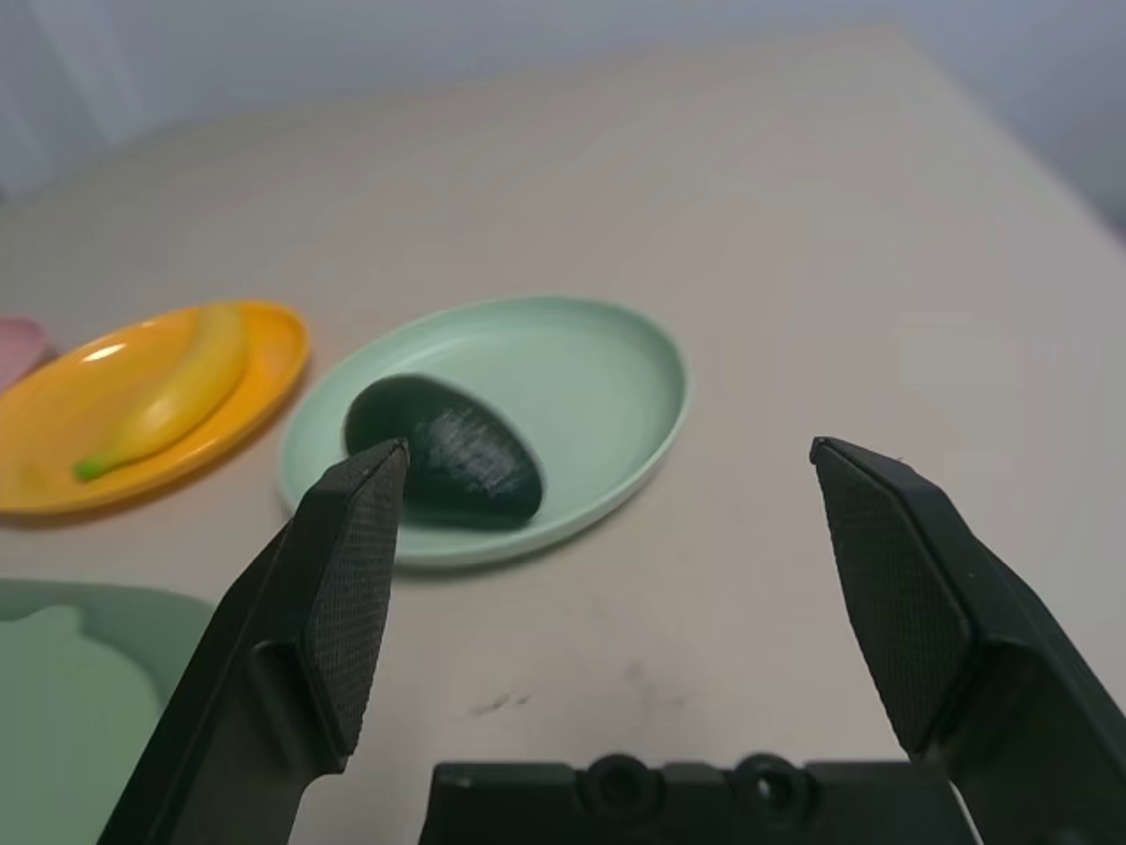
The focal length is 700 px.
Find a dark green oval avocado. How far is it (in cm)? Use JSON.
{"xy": [470, 476], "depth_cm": 24.4}
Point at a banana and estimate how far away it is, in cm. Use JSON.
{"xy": [204, 377], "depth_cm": 36.3}
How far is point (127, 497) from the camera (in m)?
0.32
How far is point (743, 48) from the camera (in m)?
0.75
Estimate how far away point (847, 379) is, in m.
0.30
